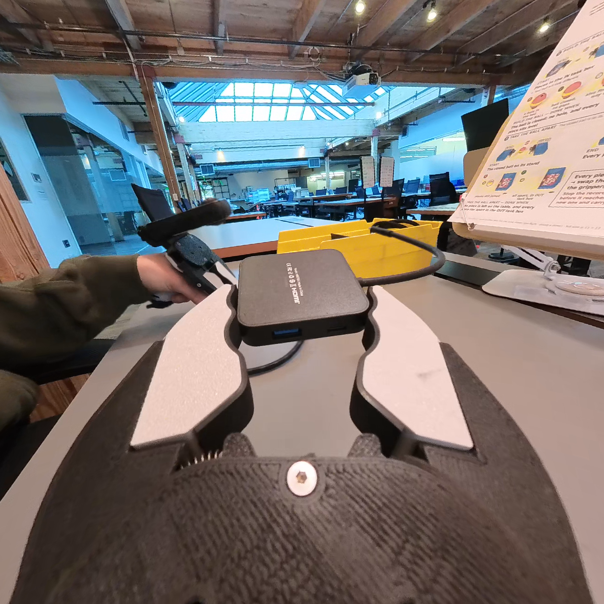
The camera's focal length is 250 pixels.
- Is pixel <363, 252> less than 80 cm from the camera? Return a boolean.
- true
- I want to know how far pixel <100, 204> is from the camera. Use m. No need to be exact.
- 4.71 m
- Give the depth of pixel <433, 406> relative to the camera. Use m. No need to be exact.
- 0.07 m
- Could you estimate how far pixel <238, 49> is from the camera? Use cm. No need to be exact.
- 426 cm
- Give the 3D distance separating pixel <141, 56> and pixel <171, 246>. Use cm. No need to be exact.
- 565 cm
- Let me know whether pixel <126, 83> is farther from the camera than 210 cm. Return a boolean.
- true
